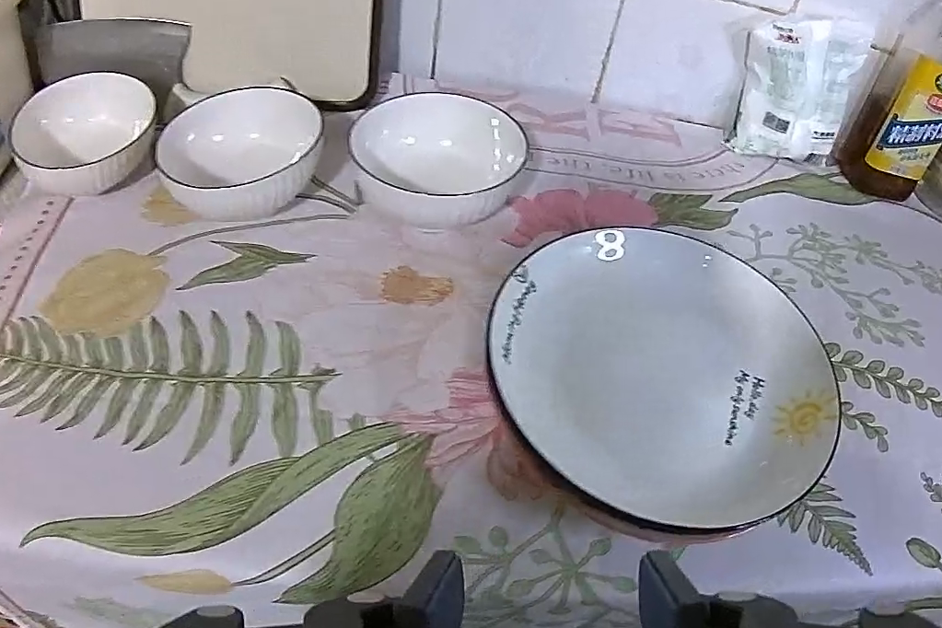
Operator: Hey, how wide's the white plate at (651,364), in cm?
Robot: 19.9 centimeters
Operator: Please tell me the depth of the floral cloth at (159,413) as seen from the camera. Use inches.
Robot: 13.5 inches
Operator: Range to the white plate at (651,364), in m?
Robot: 0.395 meters
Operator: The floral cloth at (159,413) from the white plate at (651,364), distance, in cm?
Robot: 28.3 centimeters
